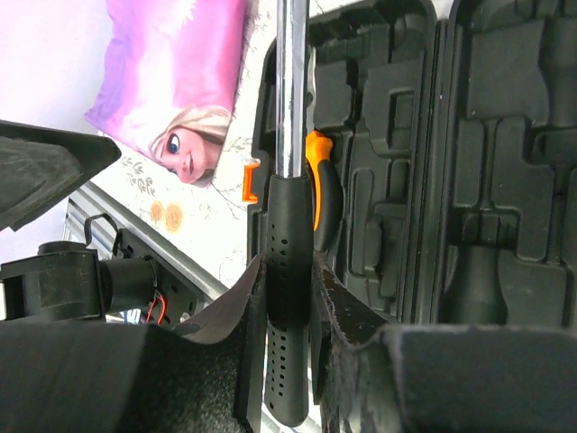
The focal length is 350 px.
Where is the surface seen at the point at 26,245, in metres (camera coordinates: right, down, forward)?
(-0.475, 0.045, 0.625)

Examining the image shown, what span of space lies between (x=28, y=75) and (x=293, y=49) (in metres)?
0.59

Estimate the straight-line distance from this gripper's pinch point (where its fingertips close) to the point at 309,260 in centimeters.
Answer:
2.4

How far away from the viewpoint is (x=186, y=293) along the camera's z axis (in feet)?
1.29

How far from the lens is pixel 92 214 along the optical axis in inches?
22.33

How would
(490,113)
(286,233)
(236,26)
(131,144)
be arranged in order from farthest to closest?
(131,144) → (236,26) → (490,113) → (286,233)

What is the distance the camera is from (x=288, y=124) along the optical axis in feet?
0.37

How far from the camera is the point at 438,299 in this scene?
21.4 cm

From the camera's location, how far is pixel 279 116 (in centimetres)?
11.5

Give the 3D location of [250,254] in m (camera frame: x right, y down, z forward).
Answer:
(-0.036, 0.029, 0.303)

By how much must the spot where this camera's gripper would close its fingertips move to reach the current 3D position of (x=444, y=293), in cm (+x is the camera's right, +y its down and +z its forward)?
(9.4, 2.6, 6.6)

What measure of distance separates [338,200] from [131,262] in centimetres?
27.5

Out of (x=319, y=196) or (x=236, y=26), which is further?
(x=236, y=26)

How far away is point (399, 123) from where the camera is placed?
23.7cm

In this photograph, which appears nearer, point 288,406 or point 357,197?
point 288,406

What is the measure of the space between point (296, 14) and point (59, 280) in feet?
1.11

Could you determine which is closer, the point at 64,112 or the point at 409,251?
the point at 409,251

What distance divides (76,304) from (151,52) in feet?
0.94

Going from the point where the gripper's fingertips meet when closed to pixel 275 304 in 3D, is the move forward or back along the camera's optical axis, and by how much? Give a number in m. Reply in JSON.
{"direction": "back", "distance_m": 0.021}

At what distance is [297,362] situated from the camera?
0.440 ft

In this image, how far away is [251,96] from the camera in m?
0.35

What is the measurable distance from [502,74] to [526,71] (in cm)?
1.2

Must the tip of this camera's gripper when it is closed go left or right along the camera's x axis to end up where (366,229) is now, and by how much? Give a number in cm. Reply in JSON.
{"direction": "right", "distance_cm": 5.3}

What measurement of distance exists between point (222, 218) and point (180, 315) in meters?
0.12

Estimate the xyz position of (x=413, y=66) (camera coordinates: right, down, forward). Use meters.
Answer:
(0.078, -0.099, 0.225)

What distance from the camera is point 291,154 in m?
0.12

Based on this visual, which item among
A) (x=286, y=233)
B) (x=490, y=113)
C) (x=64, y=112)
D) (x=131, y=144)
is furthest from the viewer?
(x=64, y=112)
